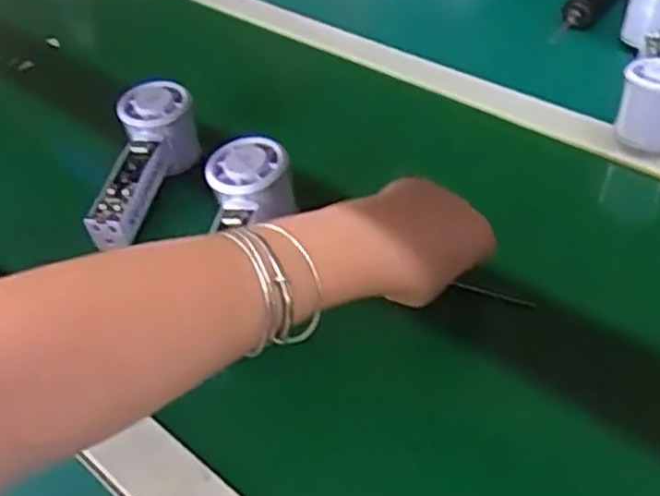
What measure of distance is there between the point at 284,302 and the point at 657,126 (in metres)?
0.389

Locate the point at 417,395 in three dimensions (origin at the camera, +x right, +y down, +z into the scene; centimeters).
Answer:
(6.4, 10.7, 53.6)

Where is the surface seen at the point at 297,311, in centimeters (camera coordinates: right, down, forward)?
(-1.7, 3.3, 38.3)

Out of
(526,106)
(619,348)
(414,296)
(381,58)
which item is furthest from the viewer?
(381,58)

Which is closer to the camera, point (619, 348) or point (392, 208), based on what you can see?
point (392, 208)

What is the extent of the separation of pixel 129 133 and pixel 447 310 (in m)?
0.284

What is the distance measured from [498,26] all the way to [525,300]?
27.38 inches

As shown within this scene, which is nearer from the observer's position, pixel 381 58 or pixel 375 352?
pixel 375 352

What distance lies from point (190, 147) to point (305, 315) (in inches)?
11.04

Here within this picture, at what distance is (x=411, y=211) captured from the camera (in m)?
0.437

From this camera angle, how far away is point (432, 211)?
444 millimetres

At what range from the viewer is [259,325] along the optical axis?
357 mm

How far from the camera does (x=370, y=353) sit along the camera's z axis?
20.50 inches

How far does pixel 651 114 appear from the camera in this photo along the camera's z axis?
1.938 feet

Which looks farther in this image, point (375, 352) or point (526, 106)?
point (526, 106)

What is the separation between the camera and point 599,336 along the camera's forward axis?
49.4cm

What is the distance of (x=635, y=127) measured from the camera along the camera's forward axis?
23.66 inches

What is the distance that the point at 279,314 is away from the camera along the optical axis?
1.198ft

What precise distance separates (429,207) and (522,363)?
5.69 inches

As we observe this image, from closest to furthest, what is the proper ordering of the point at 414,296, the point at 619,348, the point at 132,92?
the point at 414,296, the point at 619,348, the point at 132,92

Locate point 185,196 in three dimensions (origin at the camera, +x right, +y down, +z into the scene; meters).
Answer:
(-0.121, -0.043, 0.619)

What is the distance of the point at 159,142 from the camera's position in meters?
0.590

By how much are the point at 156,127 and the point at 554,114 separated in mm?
343
